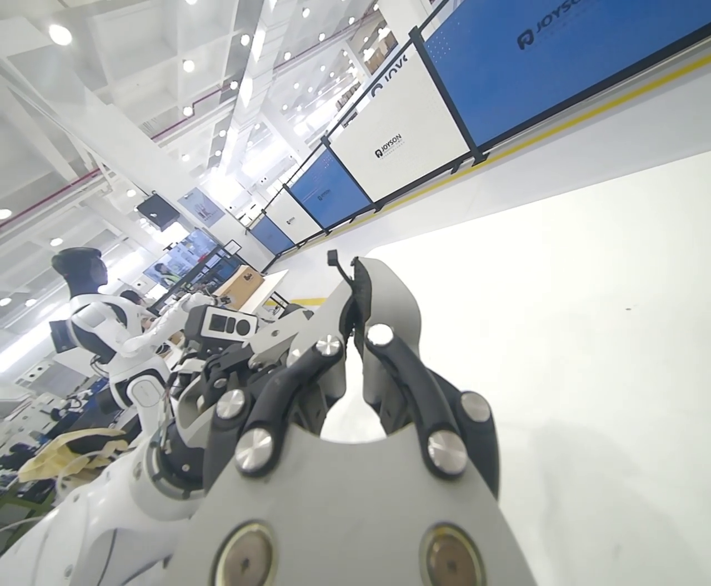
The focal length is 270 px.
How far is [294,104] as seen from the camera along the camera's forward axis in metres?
5.042

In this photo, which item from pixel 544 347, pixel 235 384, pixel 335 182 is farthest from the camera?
pixel 335 182

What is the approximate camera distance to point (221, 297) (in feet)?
4.837

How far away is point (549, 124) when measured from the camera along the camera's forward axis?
73.60 inches

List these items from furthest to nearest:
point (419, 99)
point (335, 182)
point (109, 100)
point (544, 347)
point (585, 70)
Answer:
point (109, 100)
point (335, 182)
point (419, 99)
point (585, 70)
point (544, 347)

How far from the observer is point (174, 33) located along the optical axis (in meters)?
3.596

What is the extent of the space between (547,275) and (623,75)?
7.338 feet

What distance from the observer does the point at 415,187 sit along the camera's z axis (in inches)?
109.23

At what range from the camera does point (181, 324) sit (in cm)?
121.5

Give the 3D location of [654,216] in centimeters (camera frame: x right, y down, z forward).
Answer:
(31.2, -6.7, 26.7)

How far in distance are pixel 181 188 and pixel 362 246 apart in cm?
347.1

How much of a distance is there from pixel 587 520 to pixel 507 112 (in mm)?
2476

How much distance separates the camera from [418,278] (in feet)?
1.596

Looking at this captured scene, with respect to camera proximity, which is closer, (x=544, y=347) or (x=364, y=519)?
(x=364, y=519)

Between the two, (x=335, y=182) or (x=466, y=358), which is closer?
(x=466, y=358)

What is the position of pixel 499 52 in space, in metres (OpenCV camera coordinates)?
(0.932, -1.536, 1.696)

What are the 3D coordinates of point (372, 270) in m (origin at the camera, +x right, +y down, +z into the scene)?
(0.006, -0.004, 0.109)

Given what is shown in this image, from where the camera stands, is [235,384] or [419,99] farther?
[419,99]

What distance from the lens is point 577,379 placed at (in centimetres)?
21.7

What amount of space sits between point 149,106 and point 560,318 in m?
5.979

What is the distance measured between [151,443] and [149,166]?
509.4cm

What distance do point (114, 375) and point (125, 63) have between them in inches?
186.48
